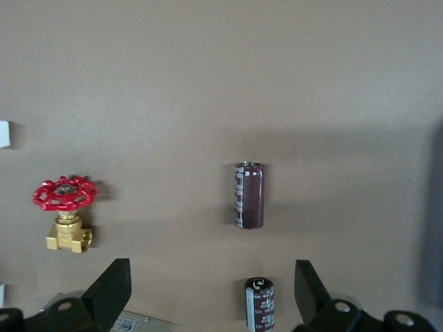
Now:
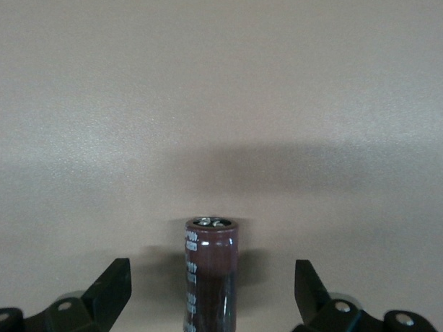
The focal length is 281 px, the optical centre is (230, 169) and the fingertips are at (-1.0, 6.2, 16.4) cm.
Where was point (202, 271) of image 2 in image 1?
[245, 189]
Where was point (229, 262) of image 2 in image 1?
[260, 184]
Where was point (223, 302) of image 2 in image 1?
[257, 207]
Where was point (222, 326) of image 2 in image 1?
[257, 219]
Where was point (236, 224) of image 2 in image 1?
[263, 165]
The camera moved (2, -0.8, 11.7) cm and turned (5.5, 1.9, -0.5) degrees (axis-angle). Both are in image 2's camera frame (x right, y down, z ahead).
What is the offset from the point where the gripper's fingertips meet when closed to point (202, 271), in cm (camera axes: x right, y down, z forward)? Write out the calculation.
Same point in image 1: (245, 189)
Lens distortion: small
With the camera's turn undone = (245, 189) rotated by (-5.5, -1.9, 0.5) degrees = (235, 216)
Disparity in y = 216 - 271 = -55 px
Pixels from centre = 216 - 169 = 47 px
Depth = (focal length × move down - pixels from centre × move ahead) / disparity = (281 × (-0.8) - 47 × 11.7) / (-55) = (-224.8 - 549.9) / (-55) = -774.7 / (-55) = 14.1 cm
Right of the camera = (x - centre x) × depth / focal length = (202 - 230) × 14.1 / 281 = -1.4 cm
Down from the camera = (y - centre y) × depth / focal length = (271 - 169) × 14.1 / 281 = 5.1 cm
Offset = (right, down, depth) - fingertips = (-1.4, 5.1, 14.1) - (-1.0, 6.2, 16.4) = (-0.4, -1.1, -2.3) cm
Between the fingers? maybe
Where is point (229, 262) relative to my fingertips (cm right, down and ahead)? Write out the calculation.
Same point in image 1: (260, 184)
Lens distortion: small
With the camera's turn undone = (260, 184) rotated by (-5.5, -1.9, 0.5) degrees = (251, 211)
Disparity in y = 211 - 262 = -51 px
Pixels from centre = 211 - 169 = 42 px
Depth = (focal length × move down - pixels from centre × move ahead) / disparity = (281 × (-0.8) - 42 × 11.7) / (-51) = (-224.8 - 491.4) / (-51) = -716.2 / (-51) = 14.0 cm
Right of the camera = (x - centre x) × depth / focal length = (229 - 230) × 14.0 / 281 = 0.0 cm
Down from the camera = (y - centre y) × depth / focal length = (262 - 169) × 14.0 / 281 = 4.6 cm
Offset = (right, down, depth) - fingertips = (0.0, 4.6, 14.0) - (-1.0, 6.2, 16.4) = (1.0, -1.6, -2.4) cm
Between the fingers? maybe
